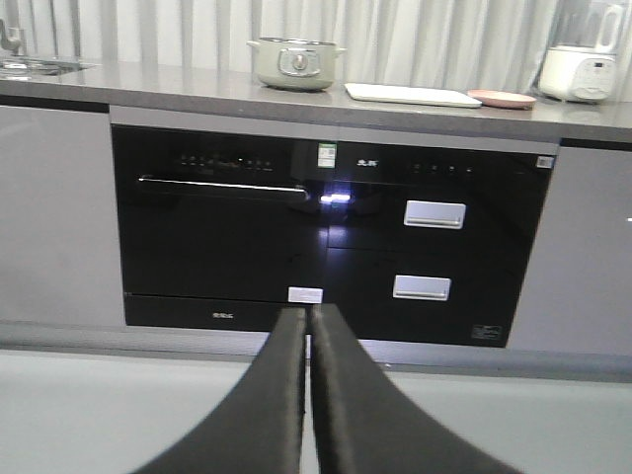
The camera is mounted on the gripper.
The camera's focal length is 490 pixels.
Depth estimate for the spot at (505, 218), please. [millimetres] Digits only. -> 1368
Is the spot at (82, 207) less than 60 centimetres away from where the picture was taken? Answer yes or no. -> no
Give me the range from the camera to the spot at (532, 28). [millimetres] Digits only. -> 1772
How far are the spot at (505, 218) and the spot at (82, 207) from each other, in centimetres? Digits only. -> 115.8
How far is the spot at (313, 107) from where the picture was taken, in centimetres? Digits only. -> 123.0
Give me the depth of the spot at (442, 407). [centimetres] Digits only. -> 142.3
